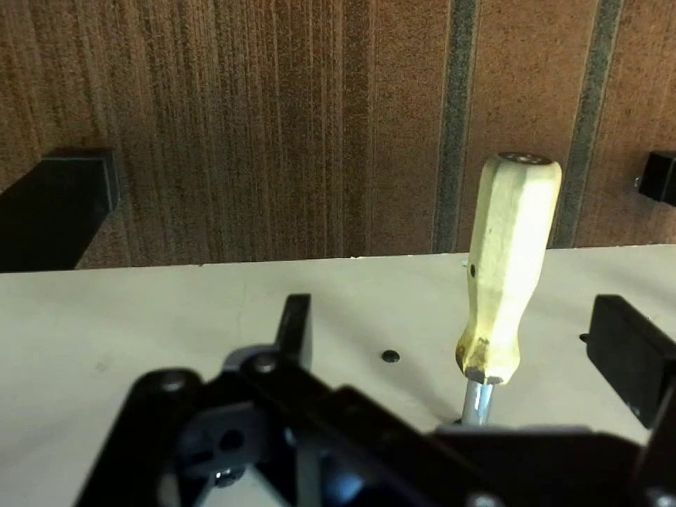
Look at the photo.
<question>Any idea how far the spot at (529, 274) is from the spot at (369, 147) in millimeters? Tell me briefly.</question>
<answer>Estimated: 866mm.</answer>
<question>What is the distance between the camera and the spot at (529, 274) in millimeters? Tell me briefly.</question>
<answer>Maybe 243mm.</answer>
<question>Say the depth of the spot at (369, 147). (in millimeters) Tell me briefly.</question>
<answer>Estimated at 1077mm.</answer>
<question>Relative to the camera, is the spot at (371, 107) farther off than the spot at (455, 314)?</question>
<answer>Yes.</answer>
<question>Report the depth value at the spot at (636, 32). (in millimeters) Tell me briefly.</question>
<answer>Maybe 1078mm.</answer>
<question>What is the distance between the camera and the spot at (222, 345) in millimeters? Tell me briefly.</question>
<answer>Estimated at 379mm.</answer>
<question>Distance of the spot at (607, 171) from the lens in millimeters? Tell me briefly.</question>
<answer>Its depth is about 1211mm.</answer>
